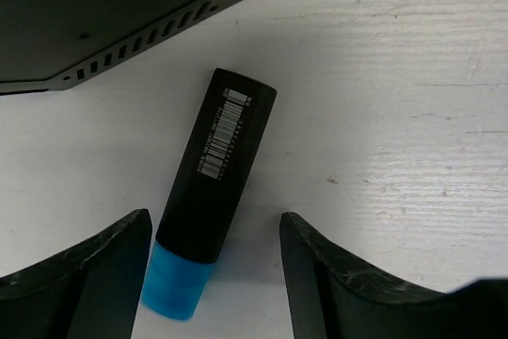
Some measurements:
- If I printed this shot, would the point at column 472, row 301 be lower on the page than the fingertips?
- Yes.
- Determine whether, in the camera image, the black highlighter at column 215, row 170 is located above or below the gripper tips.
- Above.
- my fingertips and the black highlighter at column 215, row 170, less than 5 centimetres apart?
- Yes.
